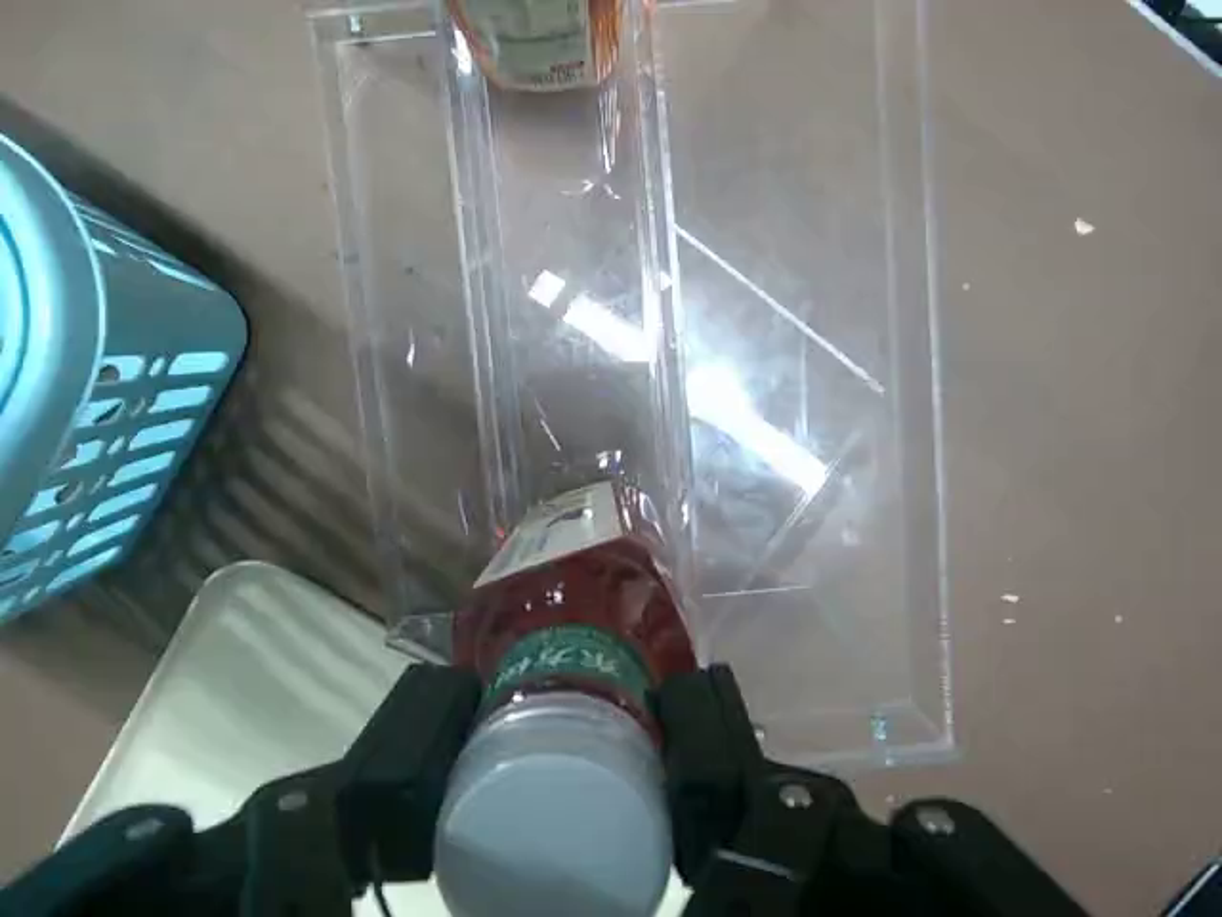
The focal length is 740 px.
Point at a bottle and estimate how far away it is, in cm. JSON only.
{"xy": [537, 46], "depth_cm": 25.5}
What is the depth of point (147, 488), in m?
0.362
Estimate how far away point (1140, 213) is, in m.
0.376
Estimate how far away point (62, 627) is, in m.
0.405
